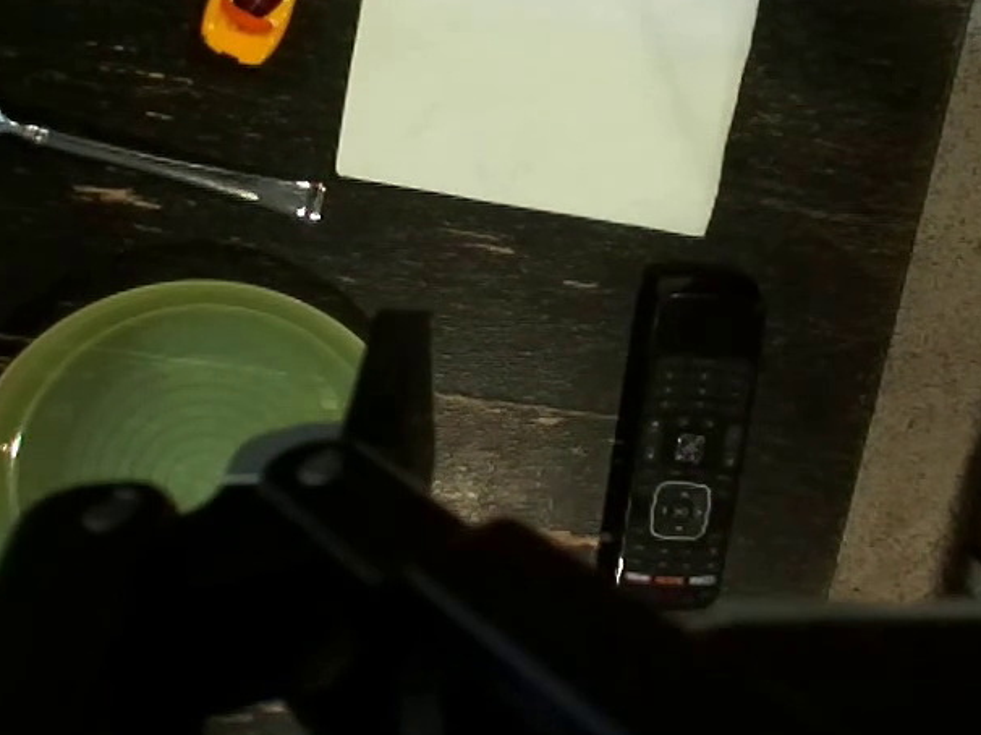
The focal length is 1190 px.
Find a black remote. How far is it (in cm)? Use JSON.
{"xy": [693, 352], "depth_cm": 52.3}
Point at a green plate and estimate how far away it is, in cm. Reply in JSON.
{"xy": [190, 365], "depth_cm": 49.6}
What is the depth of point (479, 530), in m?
0.099
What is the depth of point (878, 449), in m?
1.000
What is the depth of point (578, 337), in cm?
52.8
